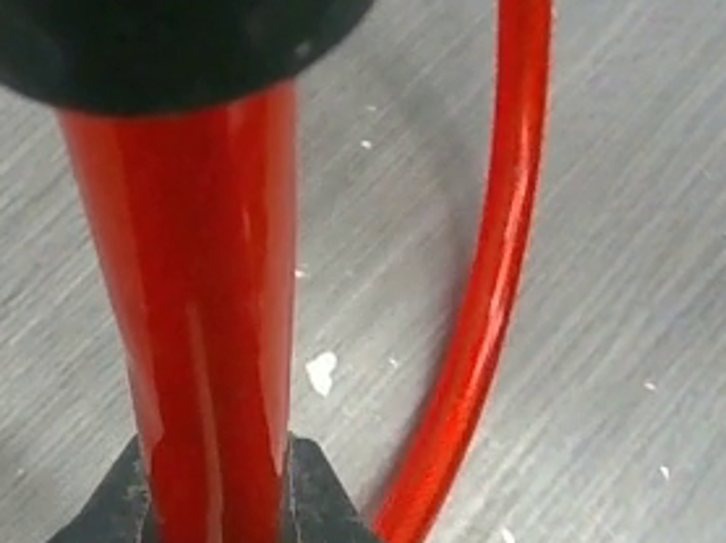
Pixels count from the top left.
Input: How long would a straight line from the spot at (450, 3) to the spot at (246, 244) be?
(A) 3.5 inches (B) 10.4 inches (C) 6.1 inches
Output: (B) 10.4 inches
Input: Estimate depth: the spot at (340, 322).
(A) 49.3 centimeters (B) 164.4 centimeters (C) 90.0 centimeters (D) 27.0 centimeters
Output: (D) 27.0 centimeters
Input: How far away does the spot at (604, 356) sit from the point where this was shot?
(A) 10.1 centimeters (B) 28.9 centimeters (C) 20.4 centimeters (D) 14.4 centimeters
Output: (B) 28.9 centimeters
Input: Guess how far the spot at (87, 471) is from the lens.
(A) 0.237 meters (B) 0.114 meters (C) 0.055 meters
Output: (A) 0.237 meters
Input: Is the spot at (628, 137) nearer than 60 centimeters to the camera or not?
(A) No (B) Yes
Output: (B) Yes
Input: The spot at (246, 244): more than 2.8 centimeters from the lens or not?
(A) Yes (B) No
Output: (A) Yes
